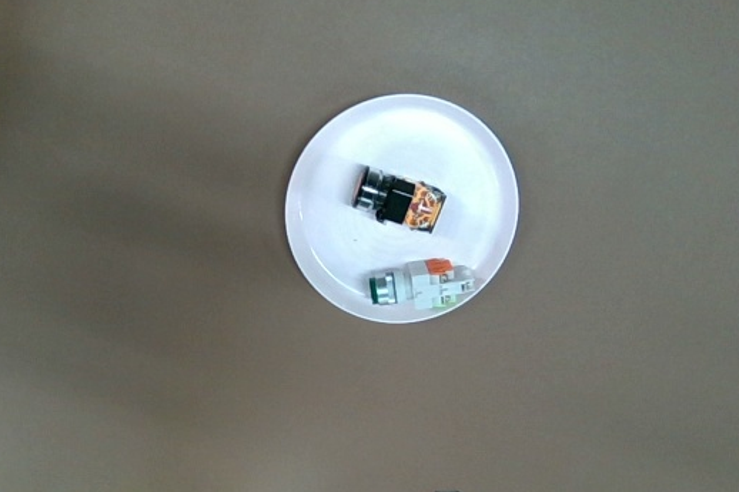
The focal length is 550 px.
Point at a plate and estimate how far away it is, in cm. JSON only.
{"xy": [428, 140], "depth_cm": 42.8}
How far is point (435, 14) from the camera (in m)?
0.40
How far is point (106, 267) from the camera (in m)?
0.49
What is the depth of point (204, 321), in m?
0.50
